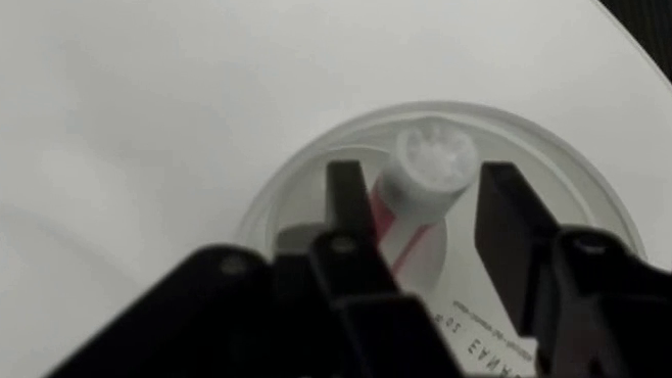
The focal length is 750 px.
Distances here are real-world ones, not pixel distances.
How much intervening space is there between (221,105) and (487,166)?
0.119 m

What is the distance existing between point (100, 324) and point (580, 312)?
19.0 cm

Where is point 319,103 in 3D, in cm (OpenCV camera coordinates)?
(-0.6, -3.0, 26.1)

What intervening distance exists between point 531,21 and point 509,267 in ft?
0.469

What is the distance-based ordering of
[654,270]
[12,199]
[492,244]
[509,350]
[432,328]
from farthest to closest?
1. [12,199]
2. [509,350]
3. [492,244]
4. [654,270]
5. [432,328]

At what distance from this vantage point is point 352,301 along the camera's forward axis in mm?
105

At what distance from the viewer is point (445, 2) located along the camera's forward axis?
0.263 metres

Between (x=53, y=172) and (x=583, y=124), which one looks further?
(x=583, y=124)

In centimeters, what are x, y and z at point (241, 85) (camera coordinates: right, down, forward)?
(-3.3, -3.6, 25.7)

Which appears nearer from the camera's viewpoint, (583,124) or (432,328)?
(432,328)

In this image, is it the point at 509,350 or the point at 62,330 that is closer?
the point at 509,350

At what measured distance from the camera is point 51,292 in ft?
0.839

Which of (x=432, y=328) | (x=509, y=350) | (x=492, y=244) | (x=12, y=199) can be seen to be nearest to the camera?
(x=432, y=328)

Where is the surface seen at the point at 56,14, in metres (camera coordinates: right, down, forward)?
(-0.095, -0.059, 0.246)

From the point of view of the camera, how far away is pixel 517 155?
0.202m

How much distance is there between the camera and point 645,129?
10.88 inches

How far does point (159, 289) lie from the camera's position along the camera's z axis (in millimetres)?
114

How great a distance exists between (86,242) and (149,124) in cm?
4.6

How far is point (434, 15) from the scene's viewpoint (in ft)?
0.862

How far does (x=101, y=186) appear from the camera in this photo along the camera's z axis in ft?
0.834

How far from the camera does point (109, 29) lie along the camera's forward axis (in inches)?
9.79

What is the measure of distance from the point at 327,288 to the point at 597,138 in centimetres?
18.8

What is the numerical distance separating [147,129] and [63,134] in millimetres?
28
